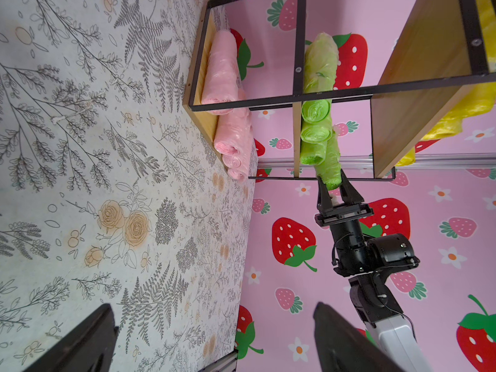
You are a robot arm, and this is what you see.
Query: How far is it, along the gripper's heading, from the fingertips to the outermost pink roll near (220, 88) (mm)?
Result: 315 mm
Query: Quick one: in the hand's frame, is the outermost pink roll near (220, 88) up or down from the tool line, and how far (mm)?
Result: 77 mm up
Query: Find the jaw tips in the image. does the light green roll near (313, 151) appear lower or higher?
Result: higher
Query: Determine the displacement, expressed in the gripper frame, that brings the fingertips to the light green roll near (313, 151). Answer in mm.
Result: 192 mm right / 31 mm down / 346 mm forward
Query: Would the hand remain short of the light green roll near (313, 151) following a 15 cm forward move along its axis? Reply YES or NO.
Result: YES
